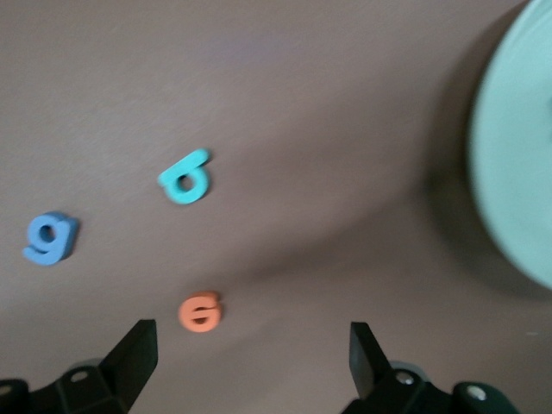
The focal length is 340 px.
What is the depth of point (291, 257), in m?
0.217
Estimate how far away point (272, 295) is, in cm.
22.2
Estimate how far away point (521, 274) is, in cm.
22.1
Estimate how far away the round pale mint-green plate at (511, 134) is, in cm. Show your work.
True size ≈ 12.3 cm
Opposite edges: (510, 29), (510, 260)
Apparent size = 260 - 29 = 231 px
Depth = focal length × true size / apparent size = 340 × 12.3 / 231 = 18.1 cm
